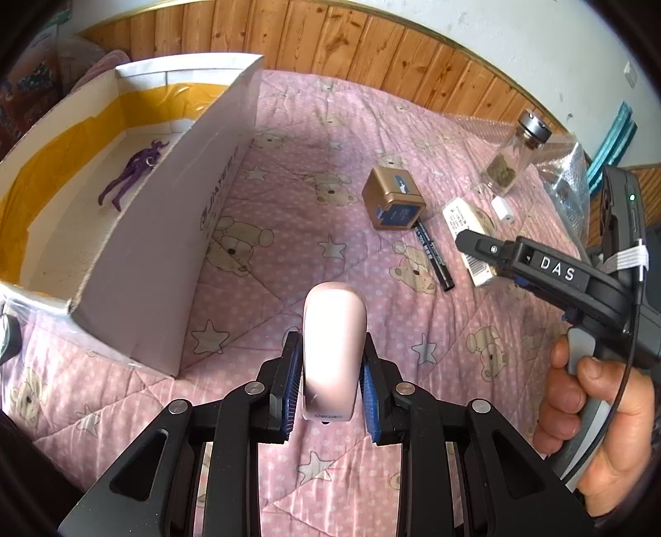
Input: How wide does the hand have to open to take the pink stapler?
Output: Something like 2.2 cm.
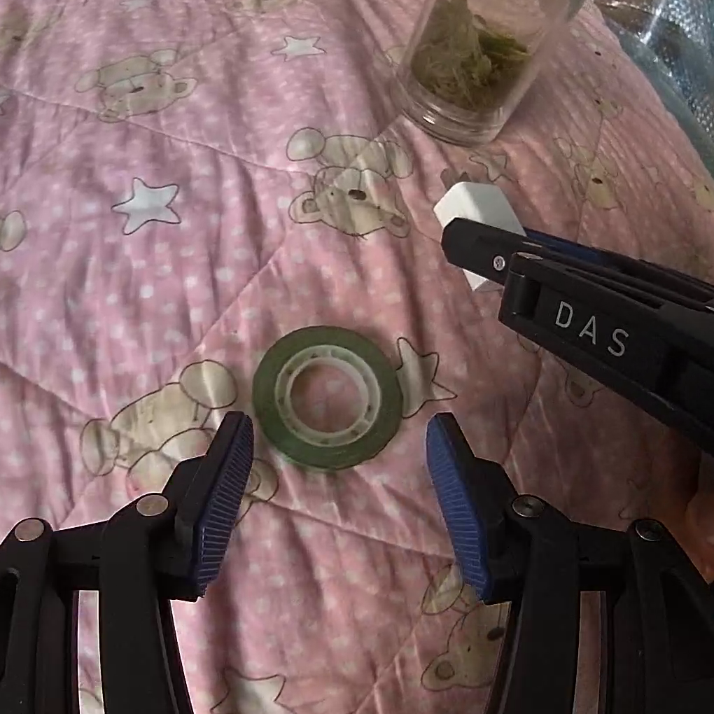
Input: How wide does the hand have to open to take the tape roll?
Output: Something like 4.9 cm.
